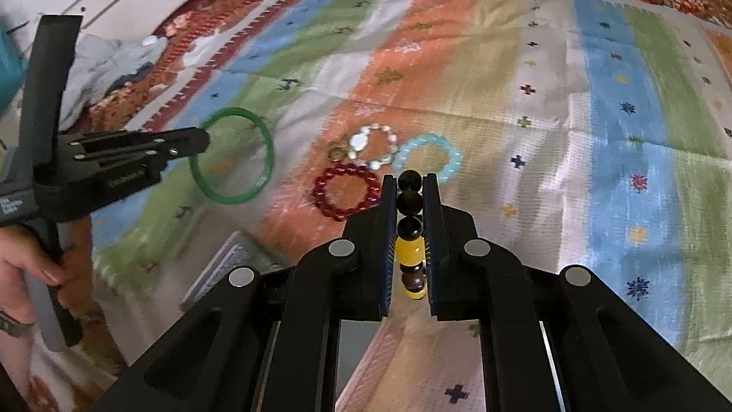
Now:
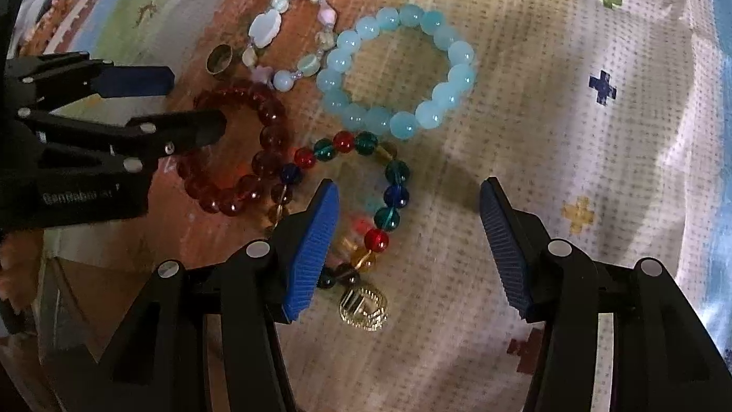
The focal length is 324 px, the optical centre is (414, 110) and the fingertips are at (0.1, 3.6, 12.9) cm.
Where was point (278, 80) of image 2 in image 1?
[371, 165]
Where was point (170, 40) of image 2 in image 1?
[290, 141]
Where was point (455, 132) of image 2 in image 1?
[453, 185]
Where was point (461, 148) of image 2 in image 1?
[455, 191]
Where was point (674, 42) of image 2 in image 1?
[559, 136]
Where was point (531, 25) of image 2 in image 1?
[485, 139]
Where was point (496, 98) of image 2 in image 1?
[470, 170]
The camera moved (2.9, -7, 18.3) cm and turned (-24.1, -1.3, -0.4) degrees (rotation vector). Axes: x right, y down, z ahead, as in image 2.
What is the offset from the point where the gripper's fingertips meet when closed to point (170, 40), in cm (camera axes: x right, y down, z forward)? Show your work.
Same point in image 1: (290, 141)
Lens distortion: too large to triangulate
Estimated depth ≈ 17.4 cm
Right of the camera ≈ -16.9 cm
Down from the camera ≈ -4.8 cm
Offset = (right, down, depth) − fingertips = (-16.9, -4.8, 17.4) − (0.1, 3.6, 12.9) = (-17.0, -8.4, 4.5) cm
Would closing now pinch that exact spot? no
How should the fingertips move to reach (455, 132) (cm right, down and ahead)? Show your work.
Same point in image 1: (453, 185)
Lens distortion: small
Corrected for the turn = (453, 185) rotated by (24.1, 1.3, 0.4) degrees = (460, 47)
Disparity in y = 47 − 132 = -85 px
Pixels from centre = 47 − 110 = -63 px
Depth = (focal length × move down − pixels from centre × move ahead) ÷ disparity = (324 × (-7) − (-63) × 18.3) ÷ (-85) = (-2268 − (-1152.9)) ÷ (-85) = -1115.1 ÷ (-85) = 13.1 cm
Right of the camera = (x − centre x) × depth ÷ focal length = (455 − 414) × 13.1 ÷ 324 = 1.7 cm
Down from the camera = (y − centre y) × depth ÷ focal length = (132 − 110) × 13.1 ÷ 324 = 0.9 cm
Offset = (right, down, depth) − fingertips = (1.7, 0.9, 13.1) − (0.1, 3.6, 12.9) = (1.6, -2.7, 0.2) cm
Would closing now pinch that exact spot? no
